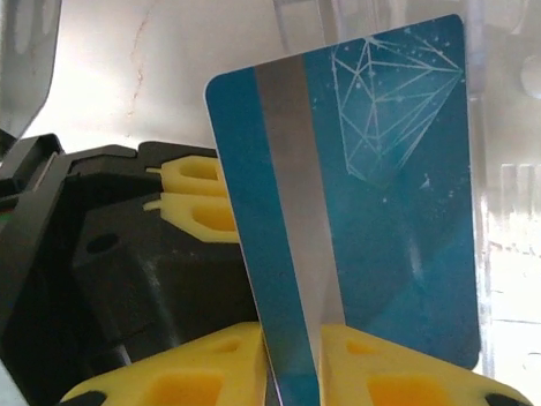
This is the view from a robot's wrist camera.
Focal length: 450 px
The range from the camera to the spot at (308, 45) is 13.5 cm.
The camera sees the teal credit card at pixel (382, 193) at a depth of 8.4 cm.
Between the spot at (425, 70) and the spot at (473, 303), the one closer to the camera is the spot at (425, 70).
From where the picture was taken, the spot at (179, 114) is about 17.7 cm away.
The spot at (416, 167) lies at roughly 8.7 cm from the camera.
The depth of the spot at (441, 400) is 6.6 cm.
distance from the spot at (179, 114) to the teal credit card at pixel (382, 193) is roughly 11.3 cm
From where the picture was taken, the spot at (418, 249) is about 9.2 cm away.
